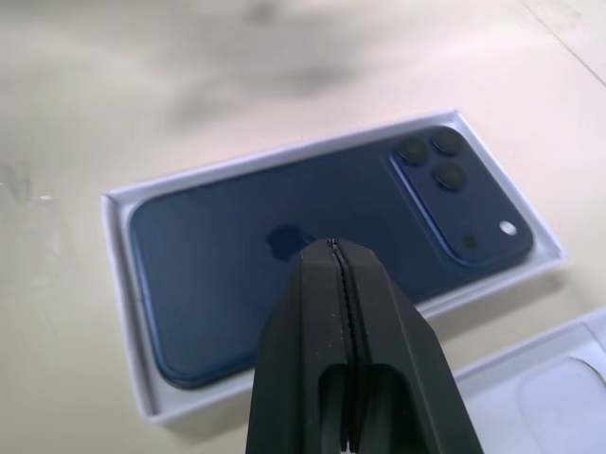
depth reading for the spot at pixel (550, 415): 142 millimetres.
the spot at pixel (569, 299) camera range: 167 millimetres.
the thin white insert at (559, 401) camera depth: 144 millimetres.
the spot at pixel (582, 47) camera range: 277 millimetres.
